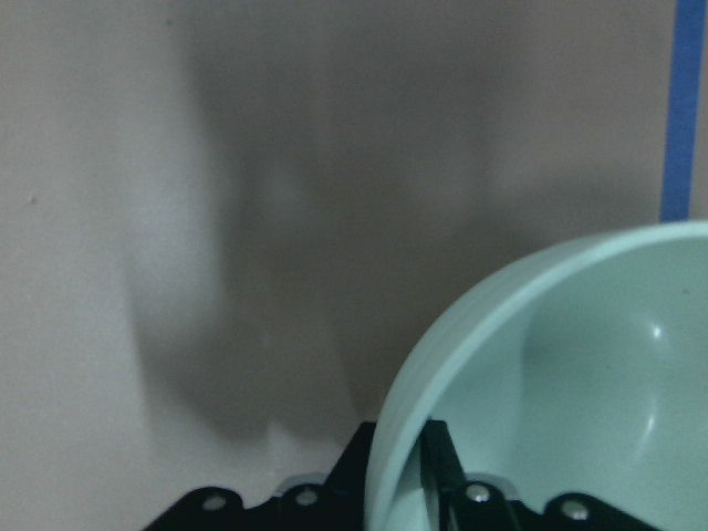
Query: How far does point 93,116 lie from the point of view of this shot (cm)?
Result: 13.0 cm
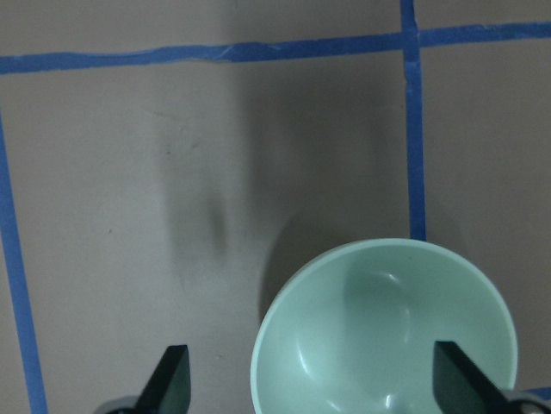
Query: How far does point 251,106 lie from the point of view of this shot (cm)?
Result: 22.9 cm
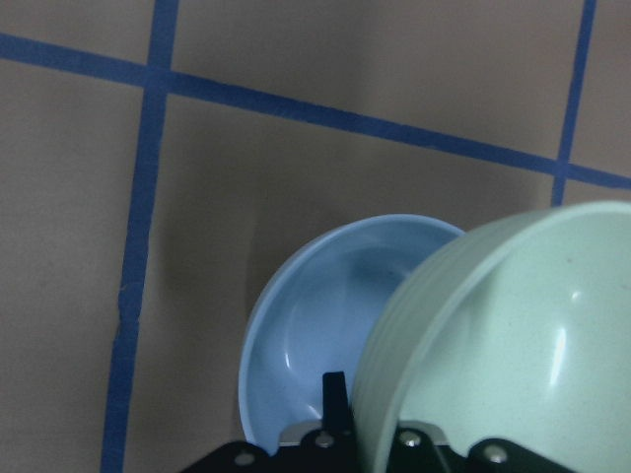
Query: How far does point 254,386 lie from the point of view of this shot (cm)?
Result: 19.5 cm
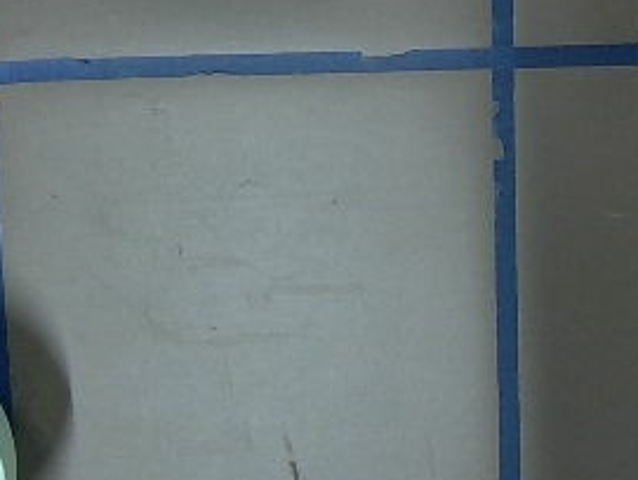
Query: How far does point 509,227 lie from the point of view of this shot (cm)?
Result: 50.2 cm
